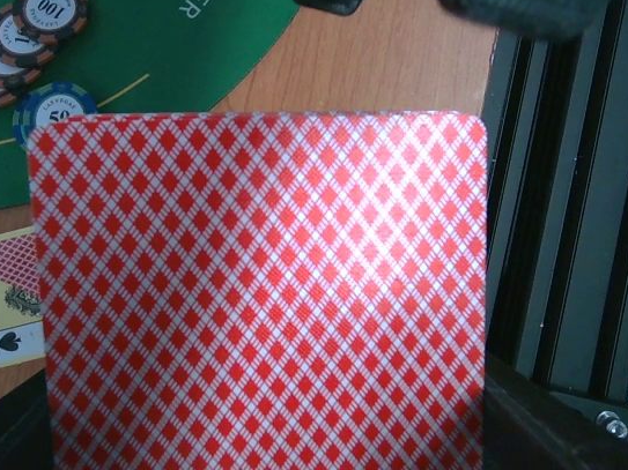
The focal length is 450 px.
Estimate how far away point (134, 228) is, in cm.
6.6
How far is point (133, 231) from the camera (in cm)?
6.6
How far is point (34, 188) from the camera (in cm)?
6.5
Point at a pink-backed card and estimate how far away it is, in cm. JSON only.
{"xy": [261, 282], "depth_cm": 6.8}
